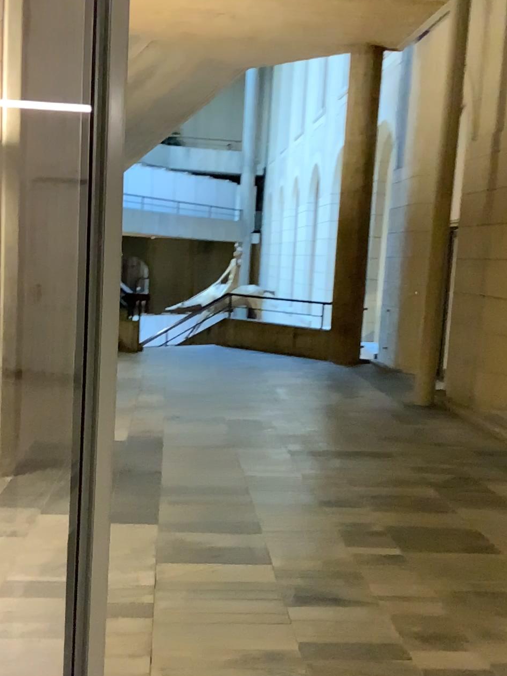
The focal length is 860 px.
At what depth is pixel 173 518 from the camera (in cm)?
497

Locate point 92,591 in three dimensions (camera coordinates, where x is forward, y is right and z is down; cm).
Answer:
(182, -34, 54)

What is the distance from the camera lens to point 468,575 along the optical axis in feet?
14.3

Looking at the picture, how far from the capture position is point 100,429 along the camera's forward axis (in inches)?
70.2

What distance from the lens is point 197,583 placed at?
13.4 ft

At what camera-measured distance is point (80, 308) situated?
177 centimetres

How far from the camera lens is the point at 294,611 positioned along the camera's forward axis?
3813 mm

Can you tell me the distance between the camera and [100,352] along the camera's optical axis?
176 cm

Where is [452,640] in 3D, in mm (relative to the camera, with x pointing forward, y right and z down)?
(3600, 842, 1279)

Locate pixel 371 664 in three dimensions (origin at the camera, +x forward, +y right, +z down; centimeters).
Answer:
(334, 46, 128)

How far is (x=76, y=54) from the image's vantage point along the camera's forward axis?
1840 millimetres

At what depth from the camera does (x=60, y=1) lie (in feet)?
6.03
